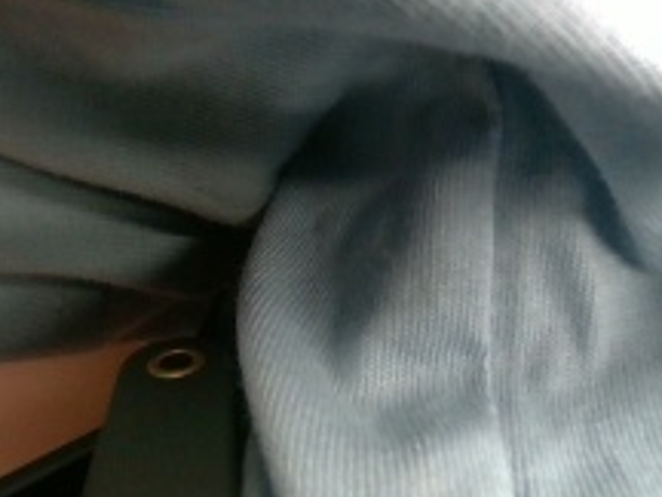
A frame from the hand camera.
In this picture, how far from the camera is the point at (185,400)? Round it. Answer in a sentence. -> Along the camera's viewing axis, the point at (185,400) is 7 cm out.
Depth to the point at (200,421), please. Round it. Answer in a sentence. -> Seen from the camera, the point at (200,421) lies at a depth of 7 cm.
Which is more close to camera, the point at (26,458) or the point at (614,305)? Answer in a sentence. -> In this photo, of the point at (26,458) and the point at (614,305), the one closer to the camera is the point at (614,305).
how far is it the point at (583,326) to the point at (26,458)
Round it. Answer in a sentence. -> A string stretched from the point at (583,326) to the point at (26,458) would measure 15 cm.
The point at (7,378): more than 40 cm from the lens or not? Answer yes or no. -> No
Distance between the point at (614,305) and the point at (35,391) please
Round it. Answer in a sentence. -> The point at (614,305) and the point at (35,391) sit about 15 cm from each other.
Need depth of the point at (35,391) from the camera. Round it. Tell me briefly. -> The point at (35,391) sits 18 cm from the camera.
